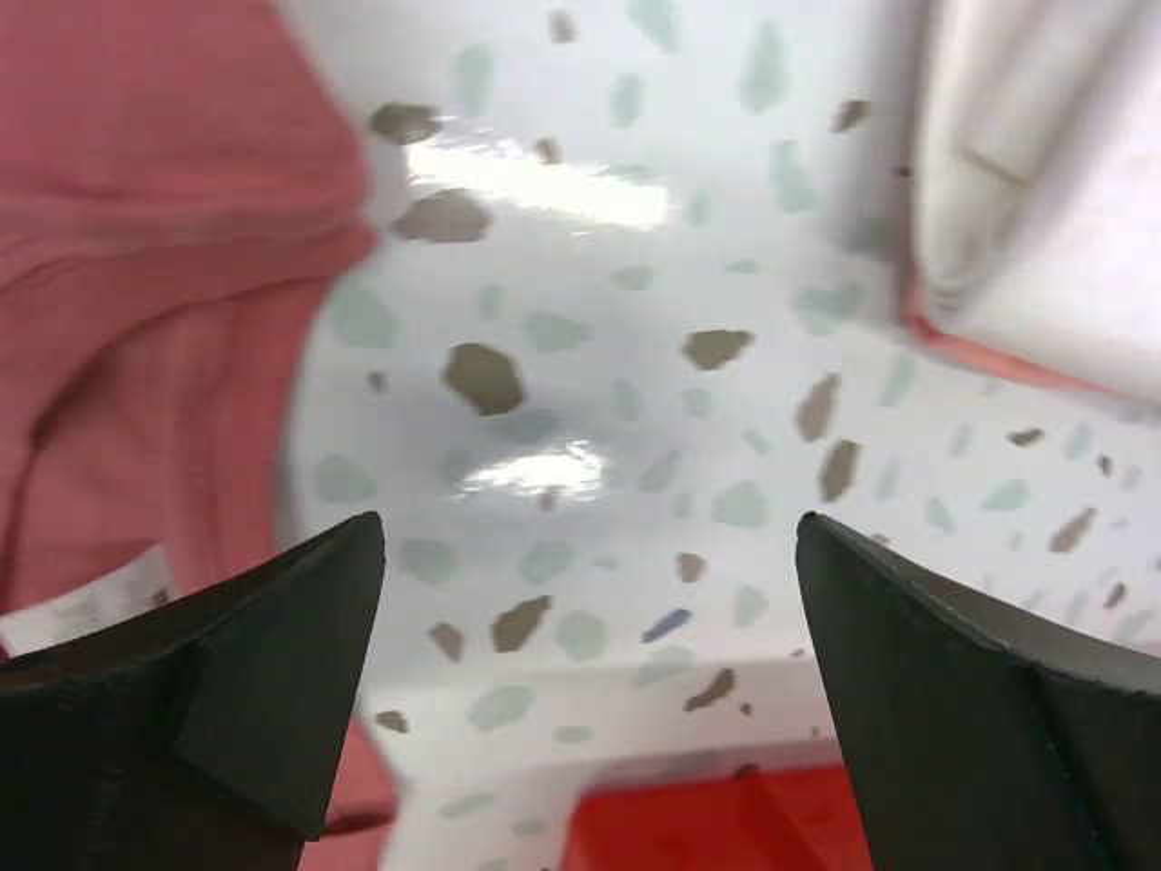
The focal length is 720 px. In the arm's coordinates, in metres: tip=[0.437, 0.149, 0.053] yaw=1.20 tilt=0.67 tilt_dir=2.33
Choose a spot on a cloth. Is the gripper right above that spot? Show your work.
Cloth: pixel (184, 176)
Going straight down, the gripper lands at: (539, 475)
Gap right in the image ≈ -0.072 m
Gap up in the image ≈ 0.071 m
Image right, in the arm's axes = (cos(yaw), sin(yaw)) = (cos(1.20), sin(1.20)) = (0.362, 0.932)
Image up, in the arm's axes = (-sin(yaw), cos(yaw)) = (-0.932, 0.362)
Move = gap right × image right + gap up × image up = -0.072 × (0.362, 0.932) + 0.071 × (-0.932, 0.362) = (-0.092, -0.041) m
New position = tip + move = (0.437, 0.149) + (-0.092, -0.041) = (0.345, 0.108) m
Distance to move = √((-0.092)² + (-0.041)²) = 0.101 m
Lined up (within 0.02 m)? 0.101 ≥ 0.02, so no
